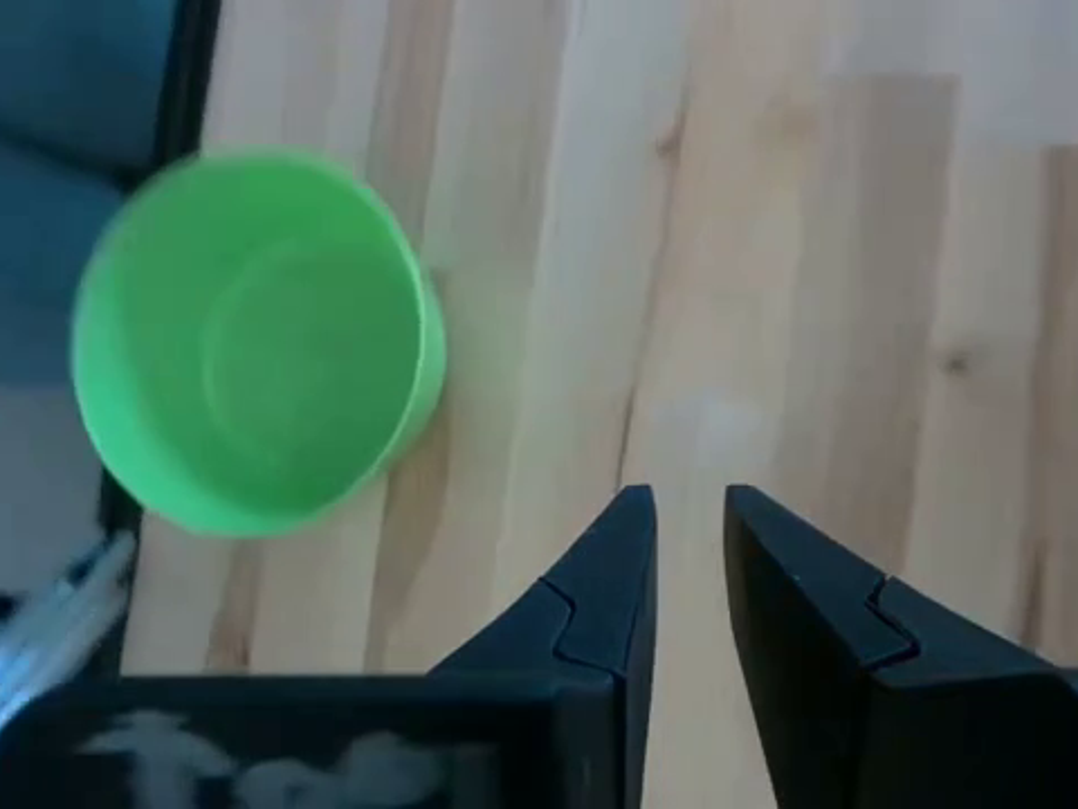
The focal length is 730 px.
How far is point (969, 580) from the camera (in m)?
0.227
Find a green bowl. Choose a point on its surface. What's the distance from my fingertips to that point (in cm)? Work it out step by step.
Where the fingertips would meet: at (706, 525), depth ~ 10.9 cm
Green bowl: at (259, 338), depth ~ 26.6 cm
Ahead = object depth - fingertip depth = 26.6 - 10.9 = 15.7 cm
Right of the fingertips ~ -14.8 cm
Down from the fingertips ~ -4.1 cm
Straight-line distance = sqrt(ahead**2 + right**2 + down**2) = sqrt(15.7**2 + (-14.8)**2 + (-4.1)**2) = 22.0 cm
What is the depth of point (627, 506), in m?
0.096
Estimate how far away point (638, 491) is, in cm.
10.4
